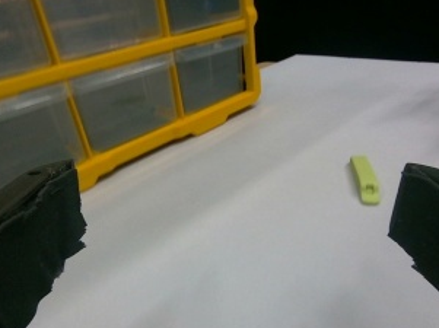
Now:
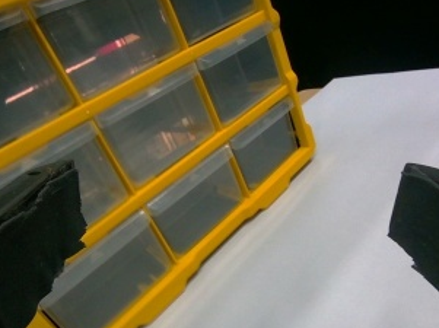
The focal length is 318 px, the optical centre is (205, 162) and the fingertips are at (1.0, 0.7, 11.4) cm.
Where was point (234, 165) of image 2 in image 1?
[174, 79]
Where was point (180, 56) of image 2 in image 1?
out of view
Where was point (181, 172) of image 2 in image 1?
[116, 62]
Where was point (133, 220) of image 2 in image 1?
[50, 89]
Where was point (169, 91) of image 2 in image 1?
out of view
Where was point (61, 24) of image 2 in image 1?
out of view
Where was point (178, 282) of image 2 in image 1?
[88, 176]
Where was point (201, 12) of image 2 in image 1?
out of view
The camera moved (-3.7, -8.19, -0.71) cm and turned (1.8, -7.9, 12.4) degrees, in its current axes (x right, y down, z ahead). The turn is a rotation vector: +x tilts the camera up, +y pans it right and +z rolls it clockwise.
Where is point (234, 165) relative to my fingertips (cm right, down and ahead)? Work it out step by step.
Same point in image 1: (174, 79)
Lens distortion: small
With the camera's turn undone = (174, 79) rotated by (-1.8, 7.9, -12.4) degrees = (202, 94)
Shift in y = 94 - 165 = -71 px
Pixels from centre = 94 - 162 = -68 px
Depth = (focal length * move down - pixels from centre * move ahead) / shift = (318 * (-8.19) - (-68) * (-0.71)) / (-71) = (-2604.42 - 48.28) / (-71) = -2652.7 / (-71) = 37.4 cm
Right of the camera = (x - centre x) * depth / focal length = (234 - 205) * 37.4 / 318 = 3.4 cm
Down from the camera = (y - centre y) * depth / focal length = (165 - 162) * 37.4 / 318 = 0.4 cm
From the fingertips = (right, down, depth) - fingertips = (3.4, 0.4, 37.4) - (1.0, 0.7, 11.4) = (2.4, -0.3, 26.0) cm
Between the fingers? no
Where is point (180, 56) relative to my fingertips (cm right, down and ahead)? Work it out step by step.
Same point in image 1: out of view, so can't triangulate
Depth by eye ≈ 30.8 cm
Right of the camera = (x - centre x) * depth / focal length = (180 - 205) * 30.8 / 318 = -2.4 cm
Down from the camera = (y - centre y) * depth / focal length = (56 - 162) * 30.8 / 318 = -10.3 cm
From the fingertips = (right, down, depth) - fingertips = (-2.4, -10.3, 30.8) - (1.0, 0.7, 11.4) = (-3.4, -11.0, 19.4) cm
Between the fingers? no
